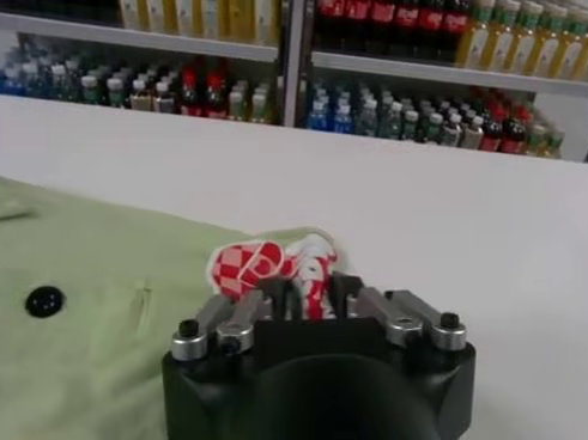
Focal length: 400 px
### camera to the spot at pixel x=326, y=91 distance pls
It's 138.0 centimeters away.

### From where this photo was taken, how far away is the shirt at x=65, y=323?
Close to 19.2 centimeters.

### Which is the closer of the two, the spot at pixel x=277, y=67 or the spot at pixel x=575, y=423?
The closer one is the spot at pixel x=575, y=423.

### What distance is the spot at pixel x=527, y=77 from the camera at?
113.0 centimeters or so.

